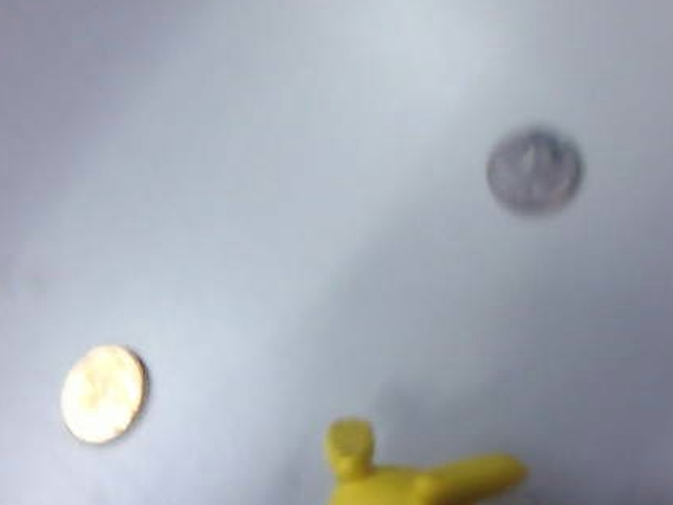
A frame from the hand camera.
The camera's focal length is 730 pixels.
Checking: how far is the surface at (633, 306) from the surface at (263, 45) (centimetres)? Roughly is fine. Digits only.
11
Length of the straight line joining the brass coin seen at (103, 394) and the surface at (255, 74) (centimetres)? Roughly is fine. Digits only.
8
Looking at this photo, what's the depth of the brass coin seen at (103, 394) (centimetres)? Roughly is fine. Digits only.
17
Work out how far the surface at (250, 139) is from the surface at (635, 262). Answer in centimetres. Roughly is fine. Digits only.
10
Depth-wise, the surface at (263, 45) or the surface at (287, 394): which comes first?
surface at (287, 394)
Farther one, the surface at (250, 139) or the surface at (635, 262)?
surface at (250, 139)
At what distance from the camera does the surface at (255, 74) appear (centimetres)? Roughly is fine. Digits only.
19
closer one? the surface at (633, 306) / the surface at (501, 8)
surface at (633, 306)
